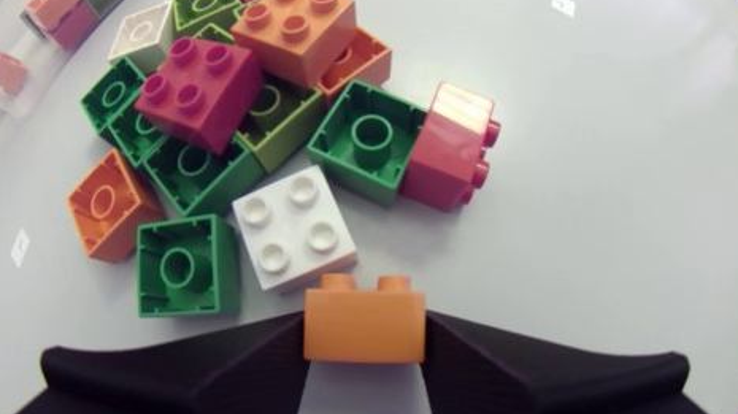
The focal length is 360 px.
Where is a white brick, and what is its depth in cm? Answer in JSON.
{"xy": [294, 233], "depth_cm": 10.9}
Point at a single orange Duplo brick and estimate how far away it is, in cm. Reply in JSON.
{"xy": [365, 316], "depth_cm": 9.1}
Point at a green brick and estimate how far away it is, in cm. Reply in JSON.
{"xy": [186, 265], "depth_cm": 11.5}
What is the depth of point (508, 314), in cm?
11.9
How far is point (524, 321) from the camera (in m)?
0.118
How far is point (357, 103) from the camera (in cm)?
12.5
